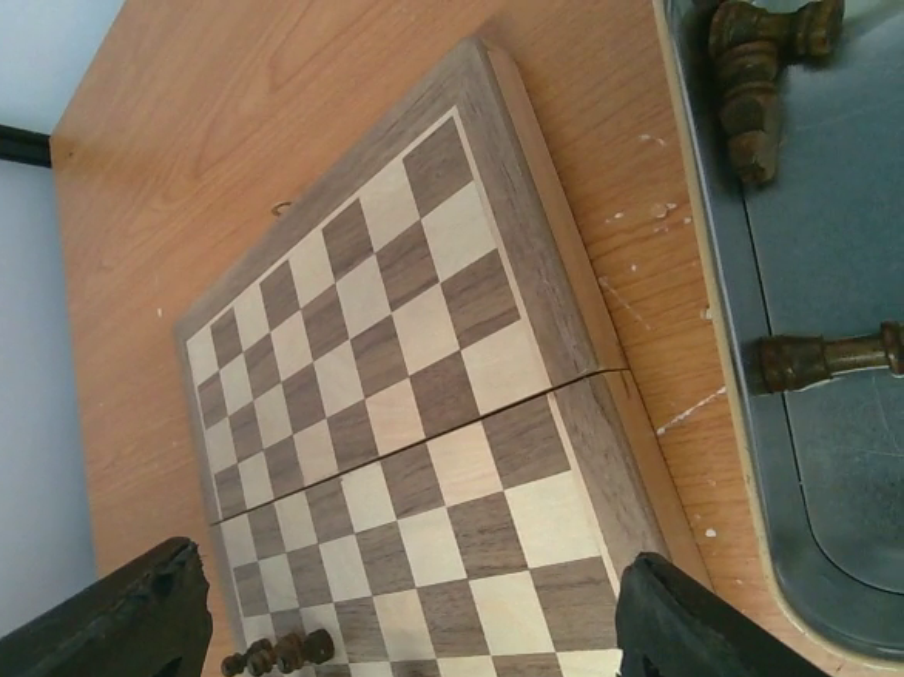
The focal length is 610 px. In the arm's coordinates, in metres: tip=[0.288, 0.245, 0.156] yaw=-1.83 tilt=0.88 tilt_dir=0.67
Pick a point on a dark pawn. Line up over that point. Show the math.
Dark pawn: pixel (295, 651)
Where the gripper would land: (726, 461)
Offset right in the picture ≈ -0.182 m
Offset up in the picture ≈ -0.106 m
Picture right, in the arm's axes = (cos(yaw), sin(yaw)) = (cos(-1.83), sin(-1.83)) = (-0.256, -0.967)
Picture up, in the arm's axes = (-sin(yaw), cos(yaw)) = (0.967, -0.256)
Move = offset right * picture right + offset up * picture up = -0.182 * (-0.256, -0.967) + (-0.106) * (0.967, -0.256) = (-0.056, 0.203) m
Target = tip + move = (0.288, 0.245) + (-0.056, 0.203) = (0.232, 0.448) m
Distance to move = sqrt((-0.056)^2 + 0.203^2) = 0.211 m
Lined up to begin with (within 0.02 m)? 0.211 >= 0.02, so no
